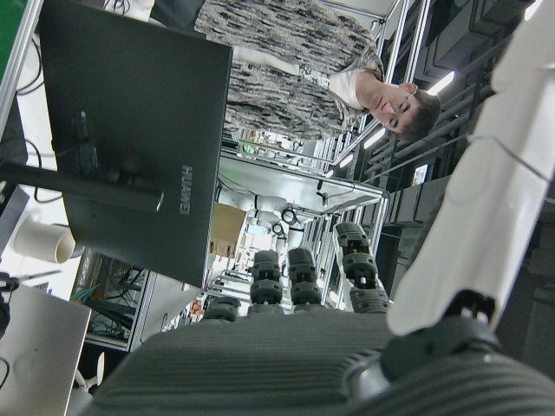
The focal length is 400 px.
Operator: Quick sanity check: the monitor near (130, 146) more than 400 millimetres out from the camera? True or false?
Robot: true
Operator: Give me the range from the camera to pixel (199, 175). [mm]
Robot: 700 millimetres
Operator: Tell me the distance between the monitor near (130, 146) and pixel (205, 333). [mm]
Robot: 660 millimetres
